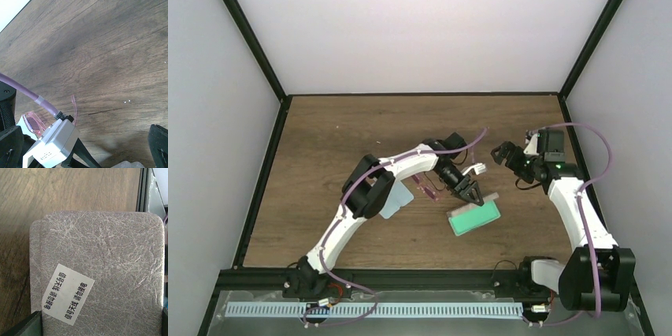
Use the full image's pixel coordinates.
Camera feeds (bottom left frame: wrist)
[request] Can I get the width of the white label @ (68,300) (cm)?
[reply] 2.0
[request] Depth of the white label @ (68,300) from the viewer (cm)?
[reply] 8.4
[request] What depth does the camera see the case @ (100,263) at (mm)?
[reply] 83
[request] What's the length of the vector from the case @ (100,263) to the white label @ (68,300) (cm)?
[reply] 2.5
